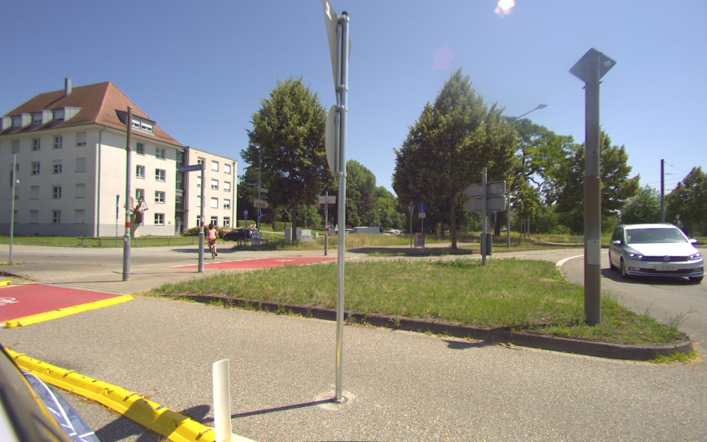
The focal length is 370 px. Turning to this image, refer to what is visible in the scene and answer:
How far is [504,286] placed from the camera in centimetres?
816

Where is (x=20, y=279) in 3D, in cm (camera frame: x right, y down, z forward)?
(-889, 158, 996)

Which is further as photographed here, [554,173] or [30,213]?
[30,213]

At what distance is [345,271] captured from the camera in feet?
36.0

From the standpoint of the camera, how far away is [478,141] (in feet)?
70.9

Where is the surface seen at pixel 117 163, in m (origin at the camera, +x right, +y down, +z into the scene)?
(-25.58, -6.04, 40.82)

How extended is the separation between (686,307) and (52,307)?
11.7 m

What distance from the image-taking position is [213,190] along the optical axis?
55.5 meters

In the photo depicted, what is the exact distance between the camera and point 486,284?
8602 millimetres

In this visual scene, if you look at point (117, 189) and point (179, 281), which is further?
point (117, 189)

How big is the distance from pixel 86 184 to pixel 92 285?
36.9m

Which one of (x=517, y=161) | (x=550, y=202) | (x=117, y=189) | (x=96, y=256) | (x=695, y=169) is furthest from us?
(x=695, y=169)

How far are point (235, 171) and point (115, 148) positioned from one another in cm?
2124

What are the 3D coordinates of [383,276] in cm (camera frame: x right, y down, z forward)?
(98, 152, 1010)

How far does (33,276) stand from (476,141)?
20.8 metres

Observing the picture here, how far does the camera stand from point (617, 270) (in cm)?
1190

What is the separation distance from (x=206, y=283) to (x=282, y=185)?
1815cm

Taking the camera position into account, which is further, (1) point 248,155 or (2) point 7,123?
(2) point 7,123

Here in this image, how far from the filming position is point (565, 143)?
36.5 meters

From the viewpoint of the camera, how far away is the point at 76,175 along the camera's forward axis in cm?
3954

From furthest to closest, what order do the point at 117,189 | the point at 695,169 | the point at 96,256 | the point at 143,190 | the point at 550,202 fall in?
the point at 695,169, the point at 143,190, the point at 117,189, the point at 550,202, the point at 96,256

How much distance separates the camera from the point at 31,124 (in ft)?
145

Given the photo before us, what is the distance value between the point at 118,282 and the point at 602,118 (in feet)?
36.2
